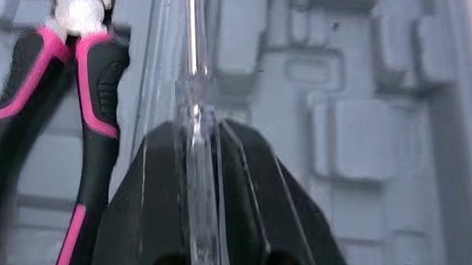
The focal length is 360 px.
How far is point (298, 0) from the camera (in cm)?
16.0
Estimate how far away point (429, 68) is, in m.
0.142
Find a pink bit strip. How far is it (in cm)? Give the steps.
Location: (55, 48)
Opposite edges: (14, 115), (57, 37)
Size in the image = √((57 - 14)² + (115 - 37)²) = 89 px
True size ≈ 3.4 cm
Depth = focal length · true size / size in the image = 360 · 3.4 / 89 = 13.8 cm
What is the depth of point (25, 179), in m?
0.146
